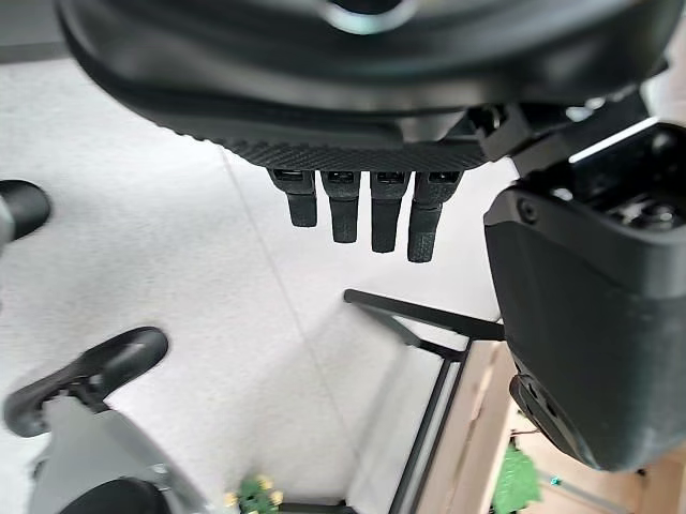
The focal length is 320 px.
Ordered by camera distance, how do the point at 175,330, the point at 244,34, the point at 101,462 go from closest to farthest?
the point at 244,34 < the point at 101,462 < the point at 175,330

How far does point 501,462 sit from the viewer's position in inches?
14.03

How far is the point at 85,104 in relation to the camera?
430mm

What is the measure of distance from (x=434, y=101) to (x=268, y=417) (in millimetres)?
693

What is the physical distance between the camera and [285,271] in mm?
639

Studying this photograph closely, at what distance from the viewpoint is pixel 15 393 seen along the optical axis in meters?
0.404

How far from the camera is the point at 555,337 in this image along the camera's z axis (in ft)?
0.233

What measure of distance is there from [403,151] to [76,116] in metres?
0.542

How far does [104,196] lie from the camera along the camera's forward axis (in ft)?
1.492

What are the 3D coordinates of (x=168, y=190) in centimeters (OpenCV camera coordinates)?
(-29.1, -11.9, 50.1)

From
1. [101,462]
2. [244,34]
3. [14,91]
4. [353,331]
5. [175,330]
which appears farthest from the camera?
[353,331]

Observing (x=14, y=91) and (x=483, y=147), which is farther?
(x=14, y=91)

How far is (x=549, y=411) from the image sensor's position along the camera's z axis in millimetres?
84

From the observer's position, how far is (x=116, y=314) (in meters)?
0.477

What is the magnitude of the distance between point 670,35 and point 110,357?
583 mm

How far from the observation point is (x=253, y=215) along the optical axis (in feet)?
1.932

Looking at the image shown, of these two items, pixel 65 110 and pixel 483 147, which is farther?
pixel 65 110

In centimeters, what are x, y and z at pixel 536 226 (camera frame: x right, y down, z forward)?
(3.5, -0.8, 6.3)

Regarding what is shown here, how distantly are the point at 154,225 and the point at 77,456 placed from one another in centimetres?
33.8

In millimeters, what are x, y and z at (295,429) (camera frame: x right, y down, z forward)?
(-133, 339, 682)

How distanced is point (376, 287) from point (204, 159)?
468mm

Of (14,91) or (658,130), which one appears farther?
(14,91)

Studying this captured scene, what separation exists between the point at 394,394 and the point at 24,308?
2.561ft
